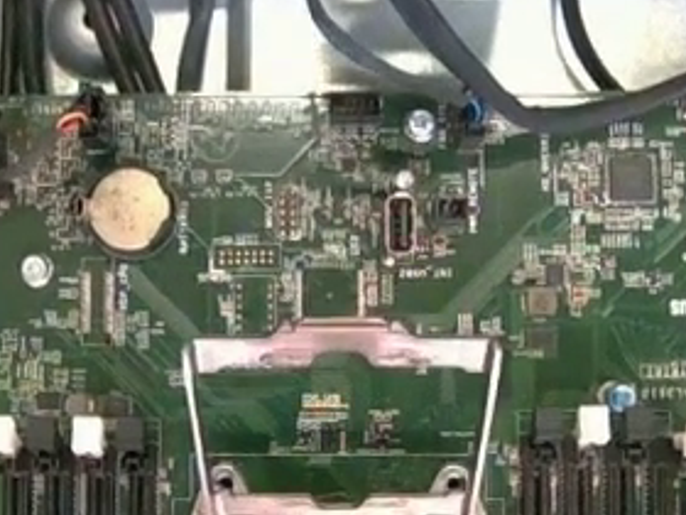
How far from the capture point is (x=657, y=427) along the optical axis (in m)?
0.23

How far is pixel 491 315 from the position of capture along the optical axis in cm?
23.8

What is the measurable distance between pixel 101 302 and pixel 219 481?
52mm

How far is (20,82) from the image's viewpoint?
0.847 ft

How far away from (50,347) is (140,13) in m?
0.09

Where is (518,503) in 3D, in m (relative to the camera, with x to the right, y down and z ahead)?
(0.042, 0.059, 0.231)

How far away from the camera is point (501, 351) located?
238mm

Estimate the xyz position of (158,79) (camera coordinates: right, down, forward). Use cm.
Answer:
(-4.8, -4.6, 25.8)

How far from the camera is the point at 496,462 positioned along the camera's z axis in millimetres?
233

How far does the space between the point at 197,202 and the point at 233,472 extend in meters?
0.07

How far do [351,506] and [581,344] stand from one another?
68 millimetres

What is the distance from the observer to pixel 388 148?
9.61 inches

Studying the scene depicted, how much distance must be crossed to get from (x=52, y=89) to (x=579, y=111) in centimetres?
13.6

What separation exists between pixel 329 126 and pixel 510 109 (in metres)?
0.05

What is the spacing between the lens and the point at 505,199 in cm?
24.3

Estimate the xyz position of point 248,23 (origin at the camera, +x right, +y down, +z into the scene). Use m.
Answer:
(-0.025, -0.062, 0.263)

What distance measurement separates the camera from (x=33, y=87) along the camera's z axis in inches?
10.14

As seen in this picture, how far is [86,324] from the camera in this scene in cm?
23.6
